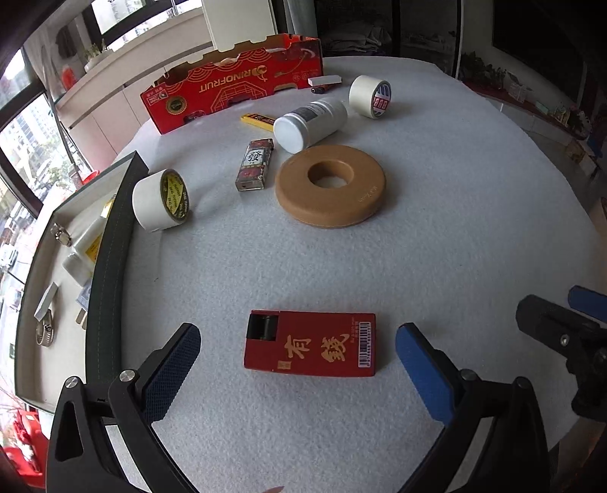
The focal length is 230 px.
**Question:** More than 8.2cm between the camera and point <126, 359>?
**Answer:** yes

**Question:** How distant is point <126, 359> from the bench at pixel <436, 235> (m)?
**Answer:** 0.243m

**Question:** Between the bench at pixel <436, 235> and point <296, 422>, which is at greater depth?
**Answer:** the bench at pixel <436, 235>

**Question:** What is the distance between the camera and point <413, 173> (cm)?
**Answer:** 17.8cm

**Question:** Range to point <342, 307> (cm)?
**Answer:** 13.0cm

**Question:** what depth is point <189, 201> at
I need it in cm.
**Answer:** 19.6cm

